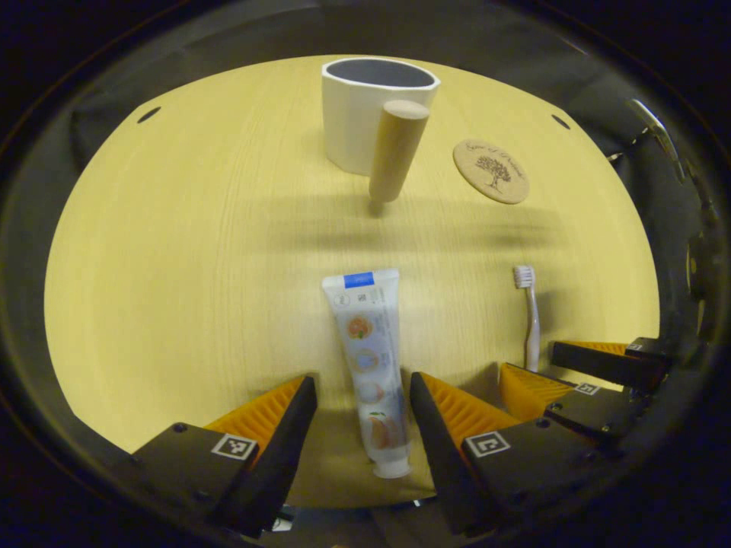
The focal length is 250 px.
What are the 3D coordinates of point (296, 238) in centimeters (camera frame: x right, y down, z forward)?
(-4.6, -2.7, 15.9)

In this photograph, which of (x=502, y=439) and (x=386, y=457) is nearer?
(x=502, y=439)

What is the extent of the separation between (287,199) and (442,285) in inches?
5.13

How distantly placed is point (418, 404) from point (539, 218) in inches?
8.44

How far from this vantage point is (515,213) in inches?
7.27

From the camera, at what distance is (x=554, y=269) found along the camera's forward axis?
0.177m

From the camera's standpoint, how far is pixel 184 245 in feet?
0.489

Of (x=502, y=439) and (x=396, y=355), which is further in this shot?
(x=396, y=355)

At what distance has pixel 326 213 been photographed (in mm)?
165

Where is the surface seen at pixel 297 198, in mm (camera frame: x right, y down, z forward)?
(-50, -63, 166)

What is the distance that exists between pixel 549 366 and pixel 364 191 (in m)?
0.230

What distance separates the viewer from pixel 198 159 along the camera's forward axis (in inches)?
6.62

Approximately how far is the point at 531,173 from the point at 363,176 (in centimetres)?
19.5

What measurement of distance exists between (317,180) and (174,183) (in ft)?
0.466

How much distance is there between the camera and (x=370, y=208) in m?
0.169

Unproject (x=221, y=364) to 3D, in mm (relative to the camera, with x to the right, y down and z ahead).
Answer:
(-96, 69, 132)

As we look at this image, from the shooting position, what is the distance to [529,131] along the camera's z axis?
232 millimetres

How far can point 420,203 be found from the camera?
0.574ft

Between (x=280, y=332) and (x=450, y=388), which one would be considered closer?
(x=450, y=388)

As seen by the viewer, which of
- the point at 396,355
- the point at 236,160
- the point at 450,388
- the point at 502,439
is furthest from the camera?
the point at 236,160

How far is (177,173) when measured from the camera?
163 mm

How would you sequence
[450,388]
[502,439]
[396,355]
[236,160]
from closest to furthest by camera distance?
[502,439], [450,388], [396,355], [236,160]

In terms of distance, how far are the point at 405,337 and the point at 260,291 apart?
10.0 centimetres
